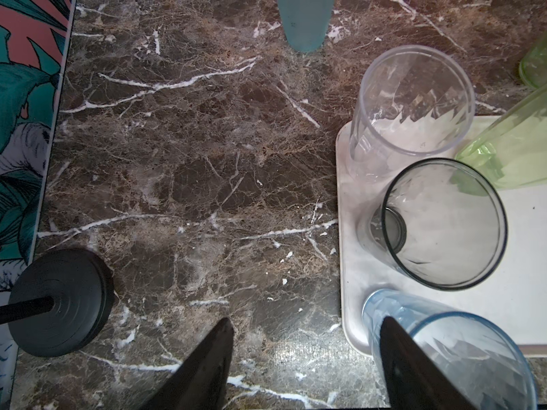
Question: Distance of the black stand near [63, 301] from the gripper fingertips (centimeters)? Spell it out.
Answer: thirty-three centimetres

